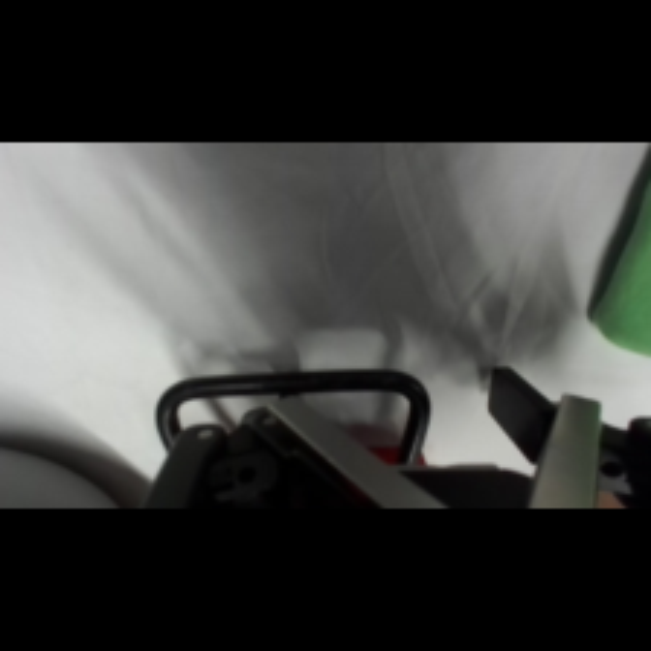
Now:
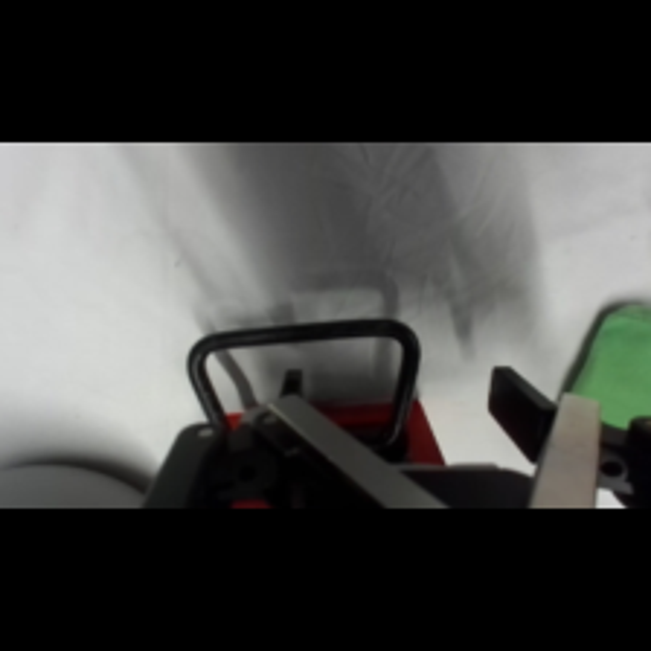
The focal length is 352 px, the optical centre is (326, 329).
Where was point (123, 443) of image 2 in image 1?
[32, 407]
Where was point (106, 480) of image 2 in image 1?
[17, 456]
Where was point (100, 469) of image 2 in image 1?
[15, 443]
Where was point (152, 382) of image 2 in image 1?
[41, 321]
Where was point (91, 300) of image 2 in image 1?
out of view
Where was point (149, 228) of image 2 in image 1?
out of view
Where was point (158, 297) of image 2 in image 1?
[6, 190]
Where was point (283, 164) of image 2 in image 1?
out of view
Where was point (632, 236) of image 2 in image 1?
out of view
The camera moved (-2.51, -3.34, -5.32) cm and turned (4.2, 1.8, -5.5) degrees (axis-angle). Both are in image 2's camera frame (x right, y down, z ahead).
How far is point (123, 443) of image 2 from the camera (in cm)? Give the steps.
Same point in image 1: (32, 407)
Lens distortion: small
With the camera's turn undone = (32, 407) rotated by (-4.2, -1.8, 5.5) degrees = (0, 406)
Shift in x = 0 - 123 = -123 px
Pixels from centre = 0 - 326 = -326 px
Depth = (focal length · move right - pixels from centre · move ahead) / shift = (352 · (-2.51) - (-326) · (-5.32)) / (-123) = (-883.52 - 1734.32) / (-123) = -2617.84 / (-123) = 21.3 cm
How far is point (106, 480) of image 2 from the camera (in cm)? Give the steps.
Same point in image 1: (17, 456)
Lens distortion: small
With the camera's turn undone = (17, 456) rotated by (-4.2, -1.8, 5.5) degrees = (-25, 457)
Shift in x = -25 - 106 = -131 px
Pixels from centre = -25 - 326 = -351 px
Depth = (focal length · move right - pixels from centre · move ahead) / shift = (352 · (-2.51) - (-351) · (-5.32)) / (-131) = (-883.52 - 1867.32) / (-131) = -2750.84 / (-131) = 21.0 cm
